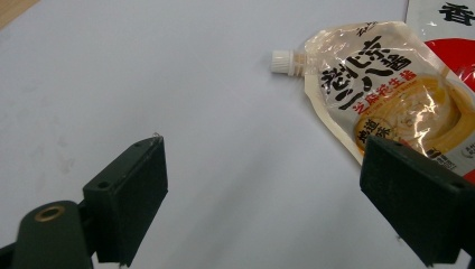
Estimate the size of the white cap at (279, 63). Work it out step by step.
Real span ≈ 1.7 cm
Edges: (271, 63), (292, 63)
Apparent span = 292 - 271 = 21 px
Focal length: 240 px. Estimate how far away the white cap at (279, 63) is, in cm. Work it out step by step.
Distance = focal length * real span / apparent span = 240 * 1.7 / 21 = 19.4 cm
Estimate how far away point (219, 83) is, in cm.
20.5
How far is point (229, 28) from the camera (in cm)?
22.5
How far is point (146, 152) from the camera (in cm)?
8.3
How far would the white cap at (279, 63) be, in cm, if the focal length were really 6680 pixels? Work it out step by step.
Distance = focal length * real span / apparent span = 6680 * 1.7 / 21 = 540.8 cm
